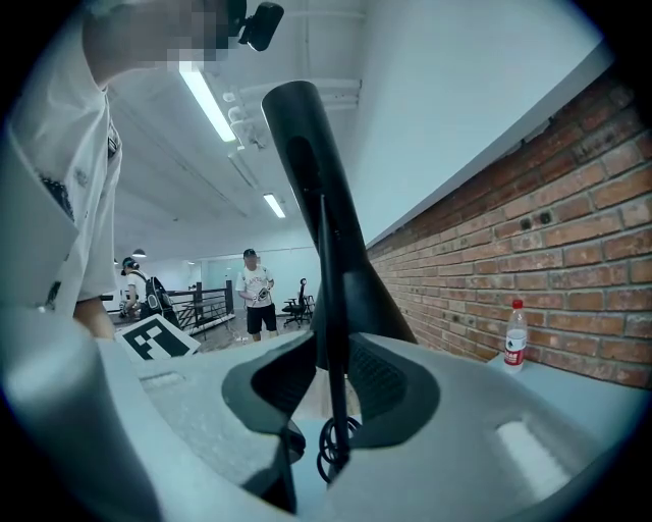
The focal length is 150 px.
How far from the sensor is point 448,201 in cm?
59.2

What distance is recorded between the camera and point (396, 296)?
4.100 ft

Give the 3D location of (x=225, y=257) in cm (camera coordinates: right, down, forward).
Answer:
(-352.1, -4.3, 475.3)

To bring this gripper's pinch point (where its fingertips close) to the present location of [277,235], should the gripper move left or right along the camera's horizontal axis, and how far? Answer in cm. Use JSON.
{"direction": "left", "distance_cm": 159.5}

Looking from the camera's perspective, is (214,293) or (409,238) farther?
(214,293)

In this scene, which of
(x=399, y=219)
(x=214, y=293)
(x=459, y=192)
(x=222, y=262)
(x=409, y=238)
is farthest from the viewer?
(x=222, y=262)

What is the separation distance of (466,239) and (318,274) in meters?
4.170

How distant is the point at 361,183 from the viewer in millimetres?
1480

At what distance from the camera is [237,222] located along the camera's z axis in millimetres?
4752

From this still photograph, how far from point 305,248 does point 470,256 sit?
4.392 metres

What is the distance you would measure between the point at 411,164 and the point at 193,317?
5.452 metres

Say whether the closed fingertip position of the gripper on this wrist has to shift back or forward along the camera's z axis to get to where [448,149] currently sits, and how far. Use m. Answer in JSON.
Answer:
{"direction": "forward", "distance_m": 0.293}

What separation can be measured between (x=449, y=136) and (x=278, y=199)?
10.293 feet

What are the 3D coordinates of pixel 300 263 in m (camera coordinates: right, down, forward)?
(-0.840, 0.148, 4.625)

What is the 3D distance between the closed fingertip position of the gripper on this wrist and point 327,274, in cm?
4.2

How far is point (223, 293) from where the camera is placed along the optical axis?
15.252 feet

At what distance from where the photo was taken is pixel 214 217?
451.3 centimetres

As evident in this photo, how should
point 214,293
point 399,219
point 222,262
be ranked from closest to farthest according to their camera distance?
point 399,219
point 214,293
point 222,262

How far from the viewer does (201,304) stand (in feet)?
11.931

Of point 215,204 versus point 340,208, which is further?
point 215,204

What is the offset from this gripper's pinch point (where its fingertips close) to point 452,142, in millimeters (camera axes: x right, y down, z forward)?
(446, -462, 265)

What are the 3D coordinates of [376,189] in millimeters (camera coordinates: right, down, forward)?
(385, -549, 1125)

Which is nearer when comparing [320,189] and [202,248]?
[320,189]

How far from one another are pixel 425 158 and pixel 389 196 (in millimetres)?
400

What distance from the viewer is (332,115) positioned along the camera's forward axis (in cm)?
154.3

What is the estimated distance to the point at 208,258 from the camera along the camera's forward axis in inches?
177.97

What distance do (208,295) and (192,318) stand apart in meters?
0.953
